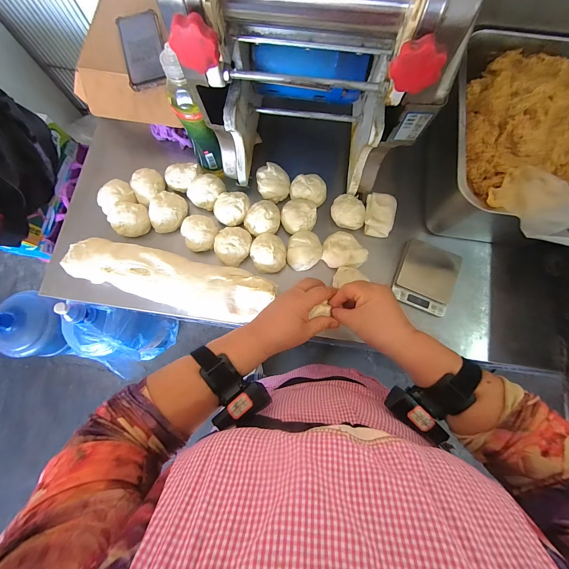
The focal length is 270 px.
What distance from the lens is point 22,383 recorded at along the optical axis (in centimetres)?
120.5

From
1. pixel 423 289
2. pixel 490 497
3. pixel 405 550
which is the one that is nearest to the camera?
pixel 405 550

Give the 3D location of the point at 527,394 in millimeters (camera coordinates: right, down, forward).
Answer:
(249, 113, 276)

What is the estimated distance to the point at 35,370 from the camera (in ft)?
3.973

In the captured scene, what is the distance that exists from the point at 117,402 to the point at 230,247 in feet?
0.972

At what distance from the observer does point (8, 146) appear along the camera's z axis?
2.137 ft

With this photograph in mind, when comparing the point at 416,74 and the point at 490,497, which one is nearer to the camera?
the point at 490,497

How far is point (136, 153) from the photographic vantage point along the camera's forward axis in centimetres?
60.0

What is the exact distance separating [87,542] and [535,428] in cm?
37.5

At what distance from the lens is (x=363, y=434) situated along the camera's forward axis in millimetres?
231

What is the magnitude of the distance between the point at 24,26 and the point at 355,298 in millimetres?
1321

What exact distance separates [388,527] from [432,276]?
1.421 ft

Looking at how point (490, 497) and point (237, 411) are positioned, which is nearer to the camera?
point (490, 497)

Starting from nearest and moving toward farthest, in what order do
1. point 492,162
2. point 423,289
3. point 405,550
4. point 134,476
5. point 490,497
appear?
point 405,550 → point 490,497 → point 134,476 → point 492,162 → point 423,289

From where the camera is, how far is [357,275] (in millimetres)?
471

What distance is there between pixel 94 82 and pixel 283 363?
3.649 feet

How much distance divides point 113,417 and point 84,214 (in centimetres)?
44.7

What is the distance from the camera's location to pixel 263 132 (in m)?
0.584

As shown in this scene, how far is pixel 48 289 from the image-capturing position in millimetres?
517

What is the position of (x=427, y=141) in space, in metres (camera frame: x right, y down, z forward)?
(0.311, -0.313, 0.584)

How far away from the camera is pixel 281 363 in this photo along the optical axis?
124.6 cm

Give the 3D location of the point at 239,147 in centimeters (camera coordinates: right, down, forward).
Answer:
(-7.9, -23.9, 46.6)
